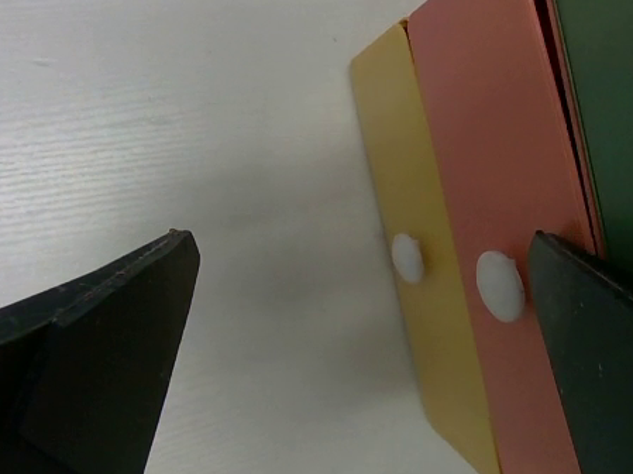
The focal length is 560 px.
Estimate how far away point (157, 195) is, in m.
0.239
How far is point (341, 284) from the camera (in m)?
0.264
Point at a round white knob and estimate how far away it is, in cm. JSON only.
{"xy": [406, 256], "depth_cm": 22.9}
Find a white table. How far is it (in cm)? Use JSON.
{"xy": [167, 0], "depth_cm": 24.3}
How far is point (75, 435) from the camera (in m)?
0.090
